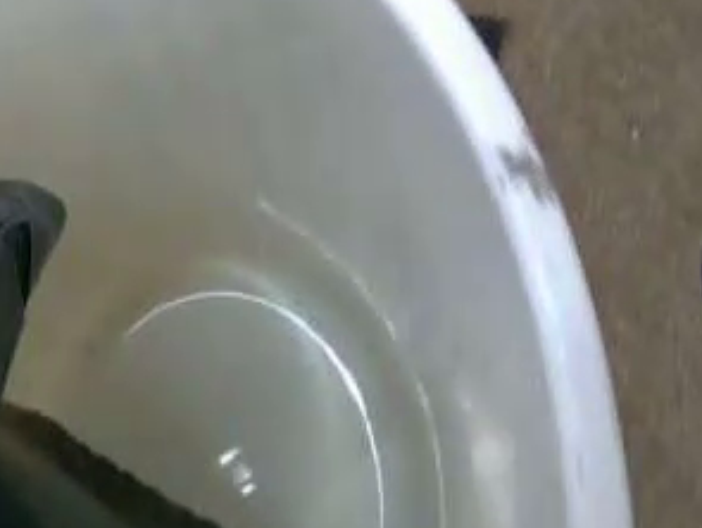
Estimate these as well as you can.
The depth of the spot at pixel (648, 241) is 41.9 centimeters.
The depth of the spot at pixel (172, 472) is 33.9 centimeters.
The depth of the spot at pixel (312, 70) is 20.5 centimeters.
